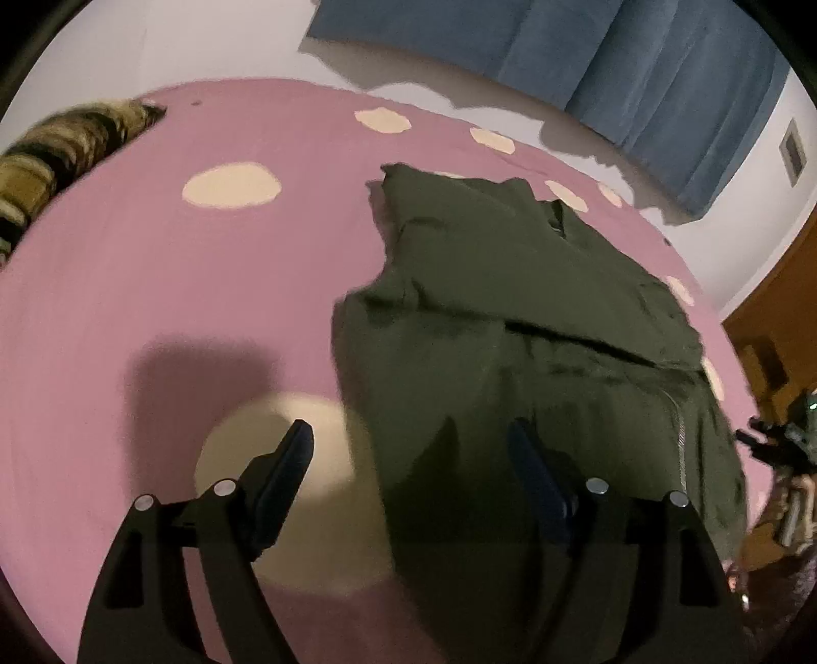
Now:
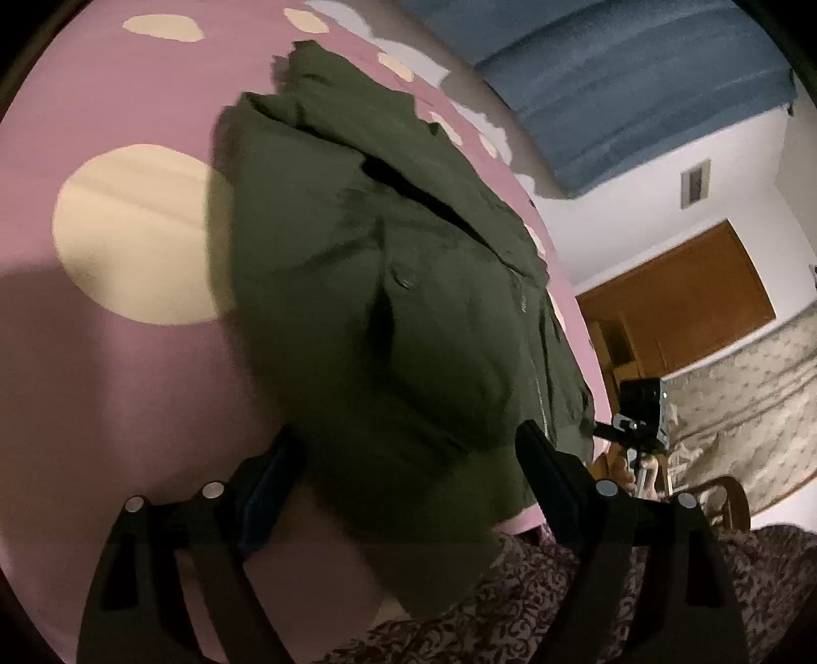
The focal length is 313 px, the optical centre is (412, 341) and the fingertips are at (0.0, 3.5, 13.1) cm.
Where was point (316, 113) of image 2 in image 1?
[437, 288]
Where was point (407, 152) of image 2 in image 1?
[545, 293]
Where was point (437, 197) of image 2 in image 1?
[586, 337]
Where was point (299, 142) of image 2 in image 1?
[426, 328]
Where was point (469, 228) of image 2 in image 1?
[621, 352]
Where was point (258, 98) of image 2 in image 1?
[368, 291]
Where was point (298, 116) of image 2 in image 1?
[418, 297]
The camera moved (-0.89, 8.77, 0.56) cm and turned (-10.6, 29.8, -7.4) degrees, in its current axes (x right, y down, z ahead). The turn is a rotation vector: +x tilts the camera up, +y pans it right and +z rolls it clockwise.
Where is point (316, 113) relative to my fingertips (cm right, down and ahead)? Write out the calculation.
In image 1: (437, 288)
Lens distortion: too large to triangulate
Depth ≈ 16.8 cm
Right of the camera ≈ -6.7 cm
Down from the camera ≈ -15.9 cm
Offset = (right, down, depth) − fingertips = (-6.7, -15.9, 16.8) − (0.0, 3.5, 13.1) = (-6.7, -19.4, 3.7) cm
Between the fingers? no
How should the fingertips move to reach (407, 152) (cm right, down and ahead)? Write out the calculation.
In image 1: (545, 293)
Lens distortion: too large to triangulate
Depth ≈ 23.4 cm
Right of the camera ≈ -0.4 cm
Down from the camera ≈ -16.2 cm
Offset = (right, down, depth) − fingertips = (-0.4, -16.2, 23.4) − (0.0, 3.5, 13.1) = (-0.4, -19.7, 10.3) cm
Between the fingers? no
